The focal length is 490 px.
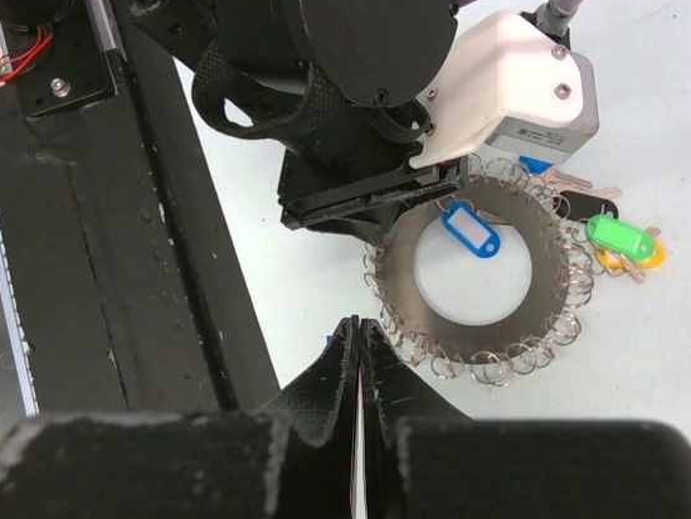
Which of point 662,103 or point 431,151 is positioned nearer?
point 431,151

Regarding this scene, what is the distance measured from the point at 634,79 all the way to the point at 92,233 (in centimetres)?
42.7

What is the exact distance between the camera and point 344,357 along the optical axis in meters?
0.108

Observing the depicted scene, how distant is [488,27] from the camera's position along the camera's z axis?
0.645 ft

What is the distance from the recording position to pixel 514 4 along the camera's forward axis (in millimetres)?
399

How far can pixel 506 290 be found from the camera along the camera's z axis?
340 mm

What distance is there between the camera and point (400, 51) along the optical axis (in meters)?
0.155

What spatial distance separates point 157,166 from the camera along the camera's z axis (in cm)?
38.5

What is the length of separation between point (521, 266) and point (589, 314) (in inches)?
2.23

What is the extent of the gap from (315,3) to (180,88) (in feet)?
0.969

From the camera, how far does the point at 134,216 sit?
366 mm

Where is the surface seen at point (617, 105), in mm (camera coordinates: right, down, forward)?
(209, -118, 370)

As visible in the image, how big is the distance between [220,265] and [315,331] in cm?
8.4

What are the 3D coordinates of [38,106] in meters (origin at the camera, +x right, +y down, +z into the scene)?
(-0.236, -0.117, 0.387)

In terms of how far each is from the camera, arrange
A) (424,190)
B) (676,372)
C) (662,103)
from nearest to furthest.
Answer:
(424,190)
(676,372)
(662,103)

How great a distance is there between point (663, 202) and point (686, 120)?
0.234 ft

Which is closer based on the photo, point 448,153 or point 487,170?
point 448,153

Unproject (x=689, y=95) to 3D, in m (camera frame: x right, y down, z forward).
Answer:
(0.265, -0.127, 0.369)

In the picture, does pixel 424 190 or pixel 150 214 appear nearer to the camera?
pixel 424 190

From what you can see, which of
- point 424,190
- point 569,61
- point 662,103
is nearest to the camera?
point 569,61

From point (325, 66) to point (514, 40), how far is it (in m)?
0.091

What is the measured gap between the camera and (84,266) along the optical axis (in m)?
0.357

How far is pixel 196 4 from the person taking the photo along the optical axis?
0.592ft
